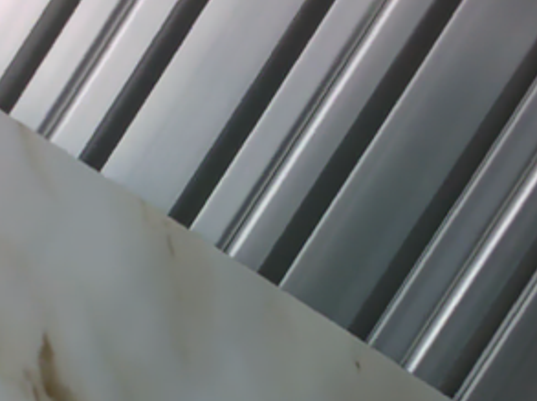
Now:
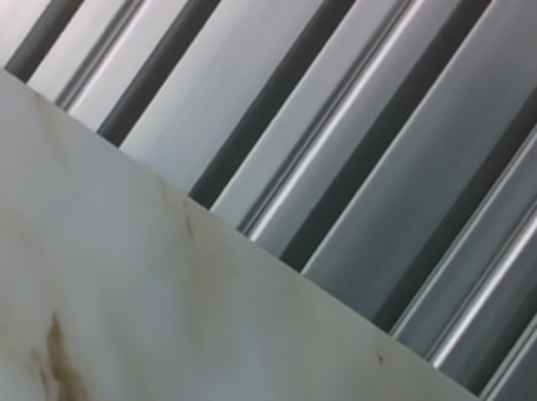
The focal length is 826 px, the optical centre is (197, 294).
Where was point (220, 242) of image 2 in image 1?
[201, 259]
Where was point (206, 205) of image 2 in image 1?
[186, 224]
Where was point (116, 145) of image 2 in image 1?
[98, 169]
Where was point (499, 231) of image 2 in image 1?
[468, 238]
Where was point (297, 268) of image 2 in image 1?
[275, 281]
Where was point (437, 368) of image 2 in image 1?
[411, 373]
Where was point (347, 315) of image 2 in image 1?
[325, 324]
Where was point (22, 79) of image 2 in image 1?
[7, 107]
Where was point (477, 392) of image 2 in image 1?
[451, 395]
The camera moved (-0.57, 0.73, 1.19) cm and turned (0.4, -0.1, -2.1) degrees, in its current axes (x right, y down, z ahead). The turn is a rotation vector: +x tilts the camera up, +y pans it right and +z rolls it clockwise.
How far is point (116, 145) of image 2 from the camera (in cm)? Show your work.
Match in image 1: (98, 169)
Lens distortion: small
With the camera's turn undone = (98, 169) rotated by (-0.4, 0.1, 2.1) degrees = (104, 171)
Parallax in y = 171 − 145 = 26 px
Pixels from centre = 171 − 294 = -123 px
Depth = (focal length × move down − pixels from centre × move ahead) / parallax = (826 × 0.73 − (-123) × 1.19) / 26 = (602.98 − (-146.37)) / 26 = 749.35 / 26 = 28.8 cm
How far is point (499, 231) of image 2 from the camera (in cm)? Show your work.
Match in image 1: (468, 238)
Lens distortion: small
With the camera's turn undone = (468, 238) rotated by (-0.4, 0.1, 2.1) degrees = (471, 254)
Parallax in x = 471 − 499 = -28 px
Pixels from centre = 471 − 197 = 274 px
Depth = (focal length × move right − pixels from centre × move ahead) / parallax = (826 × (-0.57) − 274 × 1.19) / (-28) = (-470.82 − 326.06) / (-28) = -796.88 / (-28) = 28.5 cm
